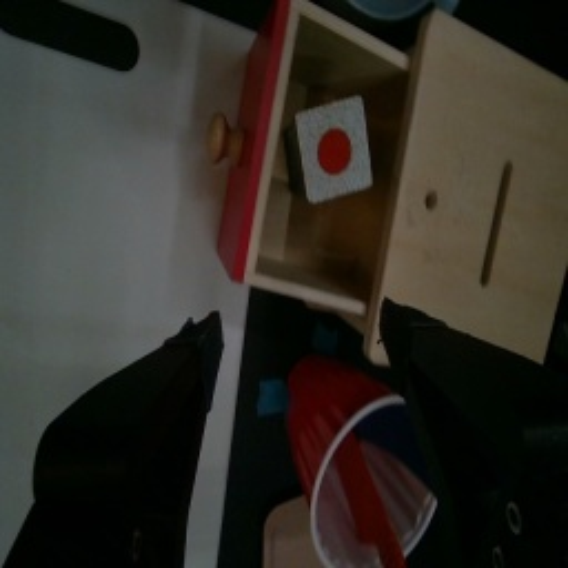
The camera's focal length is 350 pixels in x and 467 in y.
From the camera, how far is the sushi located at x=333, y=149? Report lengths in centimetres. 20.8 centimetres
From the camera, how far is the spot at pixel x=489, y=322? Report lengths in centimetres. 24.9 centimetres
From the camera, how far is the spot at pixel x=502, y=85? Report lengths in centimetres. 21.9 centimetres
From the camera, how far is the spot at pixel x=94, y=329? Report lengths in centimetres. 25.4 centimetres
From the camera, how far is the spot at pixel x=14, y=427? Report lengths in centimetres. 24.5 centimetres
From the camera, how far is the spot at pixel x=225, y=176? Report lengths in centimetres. 26.9 centimetres
